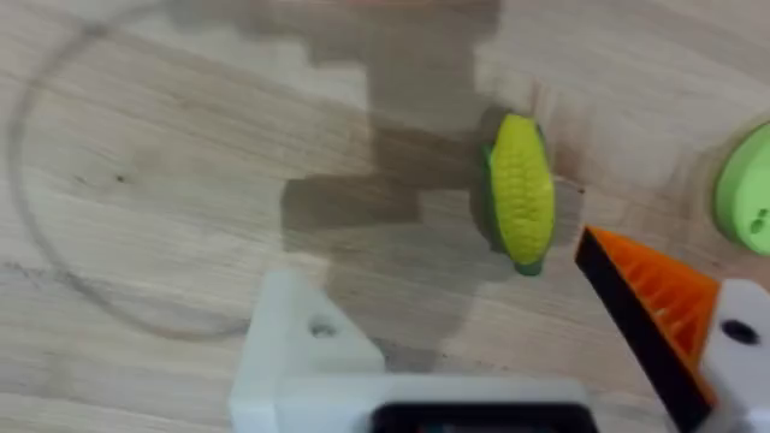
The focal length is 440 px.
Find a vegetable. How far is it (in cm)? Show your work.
Location: (520, 191)
Opposite edges: (515, 114), (528, 274)
Apparent size = sqrt((528 - 515)^2 + (274 - 114)^2) = 161 px
Physical size ≈ 9.3 cm
Depth = focal length * physical size / apparent size = 440 * 9.3 / 161 = 25.4 cm
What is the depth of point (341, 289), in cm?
27.3
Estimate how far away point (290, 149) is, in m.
0.24
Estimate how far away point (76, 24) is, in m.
0.21
